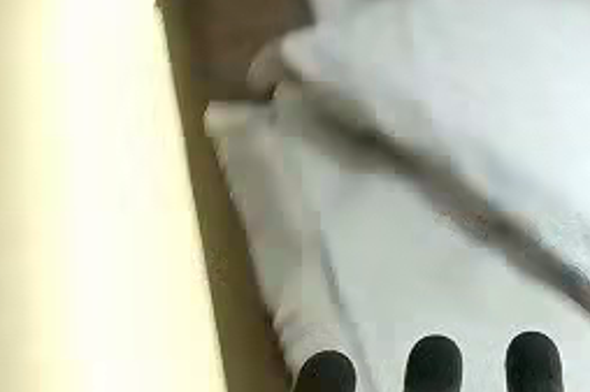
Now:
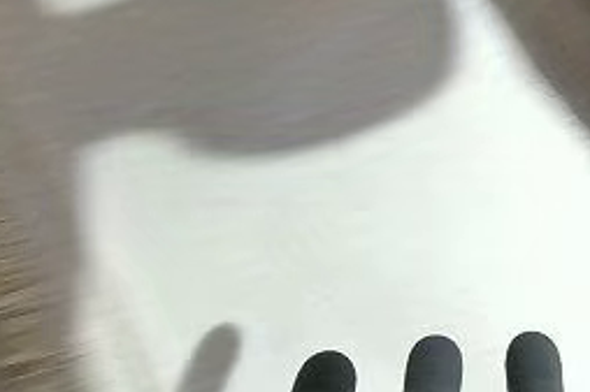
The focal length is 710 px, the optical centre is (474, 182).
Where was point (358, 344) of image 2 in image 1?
out of view
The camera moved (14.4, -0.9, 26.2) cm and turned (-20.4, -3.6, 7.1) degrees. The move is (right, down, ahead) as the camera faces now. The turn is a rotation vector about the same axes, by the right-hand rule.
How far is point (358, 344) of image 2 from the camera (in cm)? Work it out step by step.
In image 1: out of view, so can't triangulate
Estimated depth ≈ 29.2 cm
